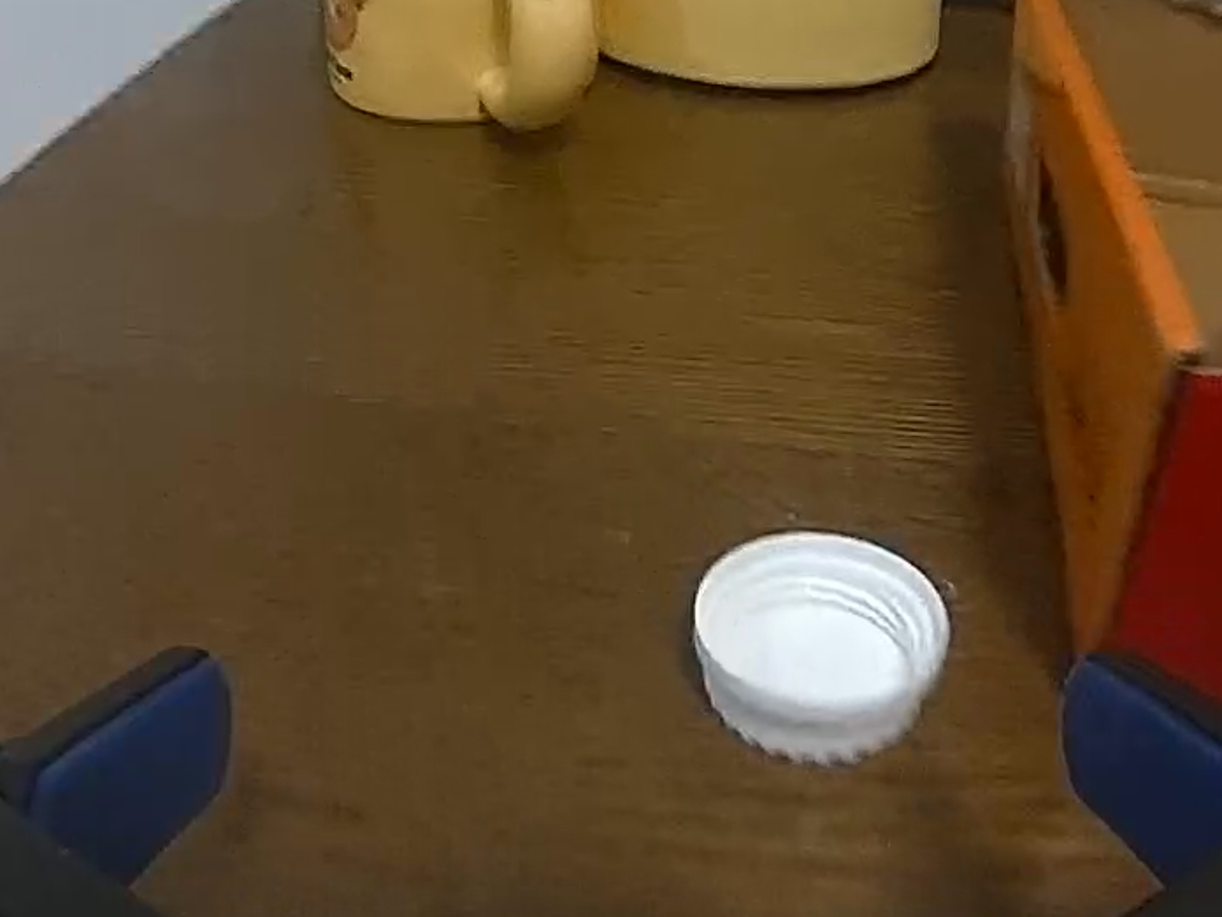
Is the white bottle cap near [822, 642] too wide for gripper fingers that max out at 67mm? Answer yes or no.
Answer:
no
Tell me: right or left, which way does the white bottle cap near [822, 642] have to move to be centred across the width of the photo?
Answer:
left
